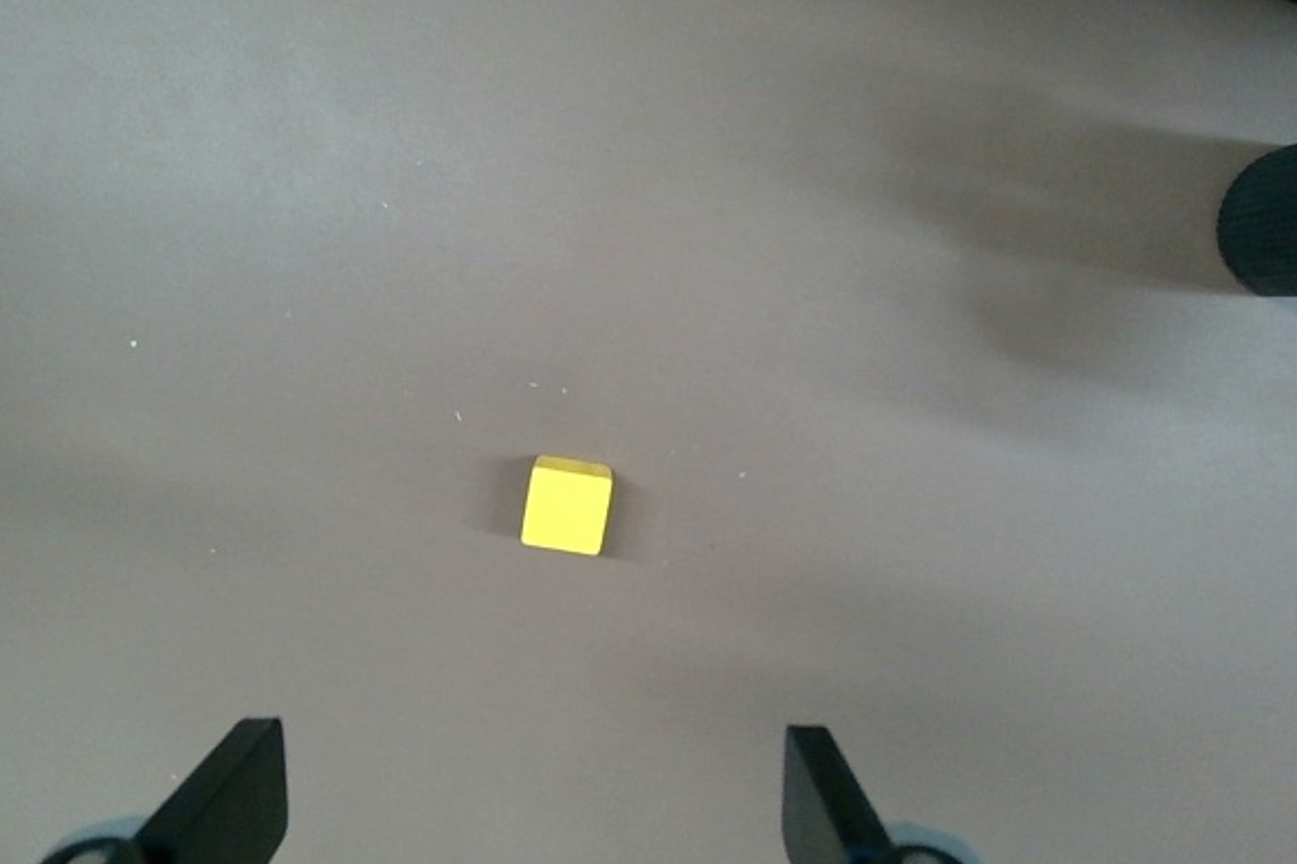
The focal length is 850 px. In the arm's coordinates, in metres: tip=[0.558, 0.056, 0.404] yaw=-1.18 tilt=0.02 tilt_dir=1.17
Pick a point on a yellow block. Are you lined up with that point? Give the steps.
Yellow block: pixel (572, 493)
Spot straight below the gripper: (582, 471)
Error right in the image: about -0.006 m
Error up in the image: about -0.013 m
Image right, in the arm's axes = (cos(yaw), sin(yaw)) = (cos(-1.18), sin(-1.18)) = (0.381, -0.925)
Image up, in the arm's axes = (-sin(yaw), cos(yaw)) = (0.925, 0.381)
Move = error right * image right + error up * image up = -0.006 * (0.381, -0.925) + (-0.013) * (0.925, 0.381) = (-0.014, 0.001) m
New position = tip + move = (0.558, 0.056) + (-0.014, 0.001) = (0.544, 0.057) m
Length of the move = sqrt((-0.014)^2 + 0.001^2) = 0.014 m
Lined up (within 0.02 m)? 0.014 < 0.02, so yes
